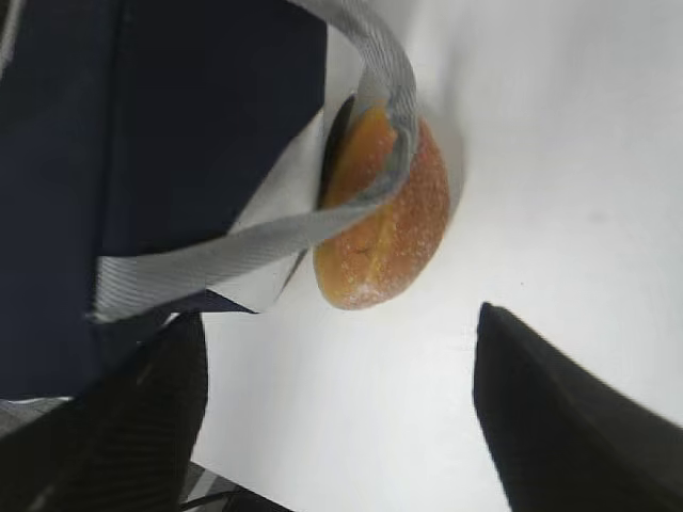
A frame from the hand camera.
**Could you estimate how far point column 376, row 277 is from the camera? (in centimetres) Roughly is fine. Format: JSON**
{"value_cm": 30}

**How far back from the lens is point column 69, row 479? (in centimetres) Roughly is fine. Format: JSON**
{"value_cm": 6}

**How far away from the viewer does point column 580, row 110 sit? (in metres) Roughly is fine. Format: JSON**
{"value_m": 0.29}

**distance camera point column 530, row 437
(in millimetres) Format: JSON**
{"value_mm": 91}

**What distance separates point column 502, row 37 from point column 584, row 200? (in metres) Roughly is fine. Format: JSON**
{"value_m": 0.10}

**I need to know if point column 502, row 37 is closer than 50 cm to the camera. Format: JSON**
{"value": true}

